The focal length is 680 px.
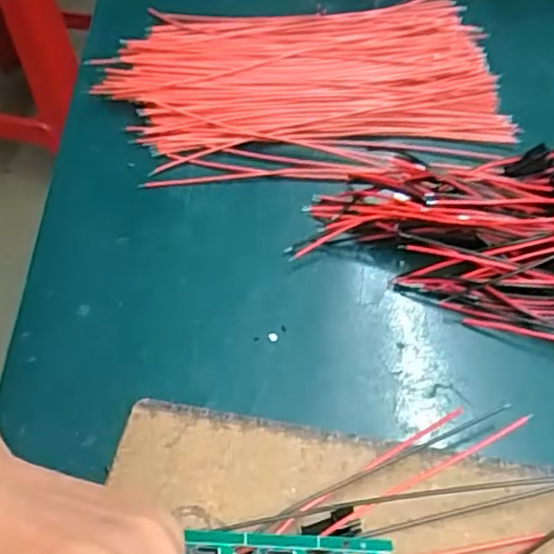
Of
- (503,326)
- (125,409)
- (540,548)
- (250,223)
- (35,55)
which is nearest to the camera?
(540,548)

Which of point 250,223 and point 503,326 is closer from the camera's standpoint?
point 503,326

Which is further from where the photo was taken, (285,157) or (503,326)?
(285,157)

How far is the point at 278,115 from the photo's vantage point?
345 millimetres

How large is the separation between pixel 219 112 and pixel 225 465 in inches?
7.19

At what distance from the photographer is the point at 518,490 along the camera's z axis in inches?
9.20

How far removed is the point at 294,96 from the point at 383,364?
6.11 inches

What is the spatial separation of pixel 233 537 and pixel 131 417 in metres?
0.063

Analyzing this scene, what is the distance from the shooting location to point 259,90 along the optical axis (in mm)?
351

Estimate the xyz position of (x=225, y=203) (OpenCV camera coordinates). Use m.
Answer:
(-0.024, -0.034, 0.317)

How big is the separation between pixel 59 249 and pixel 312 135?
5.30 inches

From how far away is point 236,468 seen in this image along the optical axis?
237 millimetres

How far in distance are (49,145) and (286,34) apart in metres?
1.053

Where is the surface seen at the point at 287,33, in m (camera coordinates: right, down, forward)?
(0.006, -0.137, 0.386)

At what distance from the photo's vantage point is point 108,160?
0.332m

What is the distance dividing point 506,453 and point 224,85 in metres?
0.222

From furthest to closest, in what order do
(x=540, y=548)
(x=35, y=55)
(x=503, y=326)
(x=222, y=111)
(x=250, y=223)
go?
(x=35, y=55) > (x=222, y=111) > (x=250, y=223) > (x=503, y=326) > (x=540, y=548)

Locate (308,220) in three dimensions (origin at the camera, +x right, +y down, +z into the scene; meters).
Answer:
(0.014, -0.025, 0.308)

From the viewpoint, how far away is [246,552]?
20.6 centimetres

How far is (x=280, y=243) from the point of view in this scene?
29.9cm

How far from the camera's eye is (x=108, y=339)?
27.2 centimetres

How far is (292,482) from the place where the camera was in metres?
0.234

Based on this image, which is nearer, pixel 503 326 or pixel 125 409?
pixel 125 409
